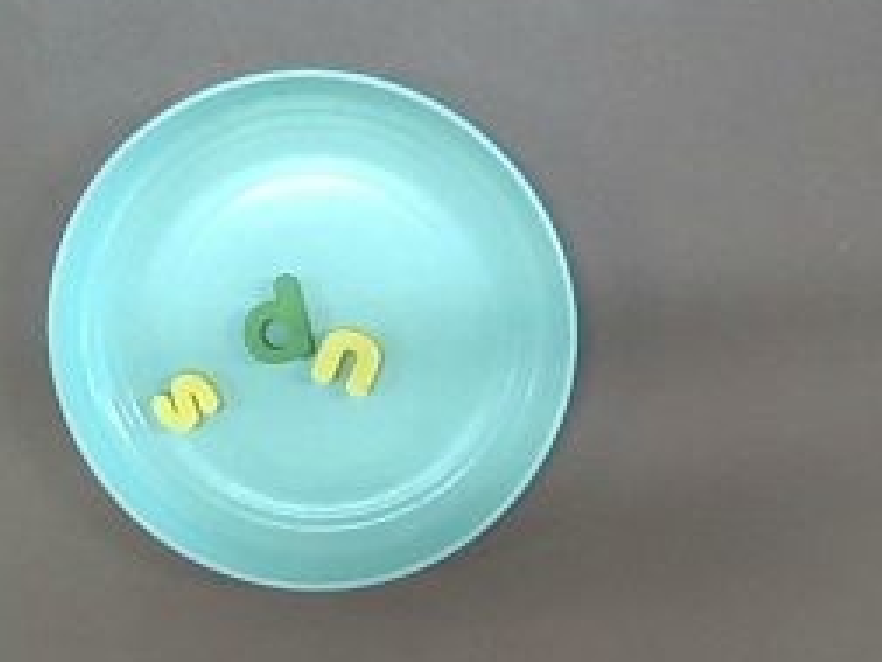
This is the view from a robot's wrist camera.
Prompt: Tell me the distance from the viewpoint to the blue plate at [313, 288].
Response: The depth is 0.528 meters.

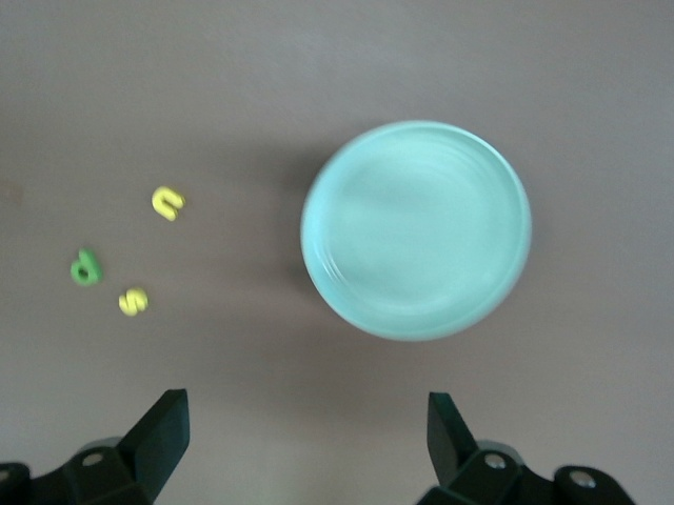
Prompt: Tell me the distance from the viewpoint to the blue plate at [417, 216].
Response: The depth is 0.372 meters.

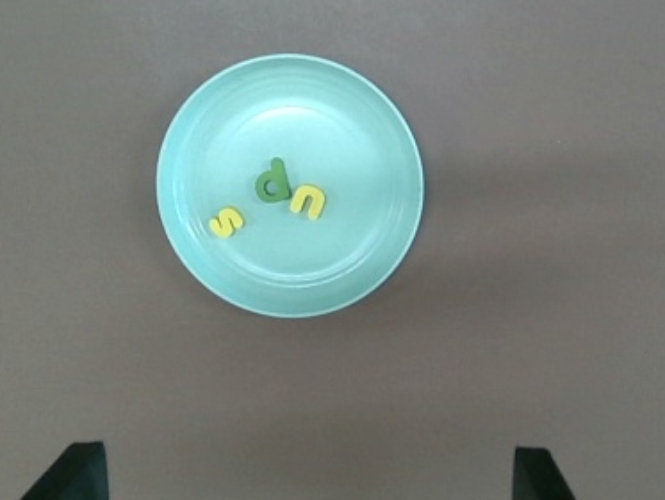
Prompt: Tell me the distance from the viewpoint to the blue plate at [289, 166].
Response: The depth is 0.533 meters.

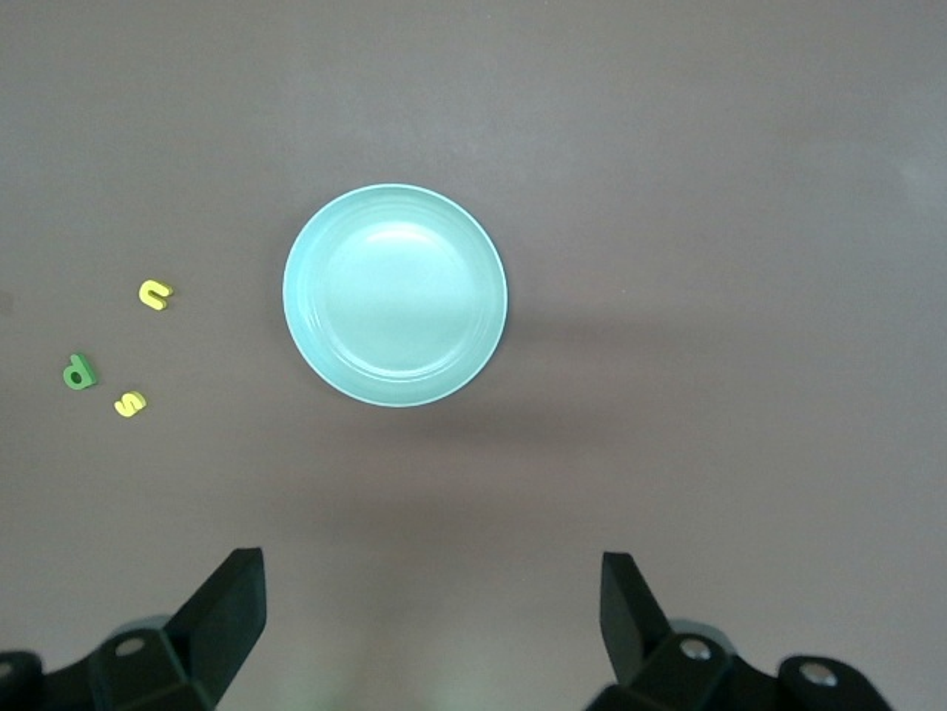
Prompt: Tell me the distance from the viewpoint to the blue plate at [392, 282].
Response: The depth is 0.527 meters.

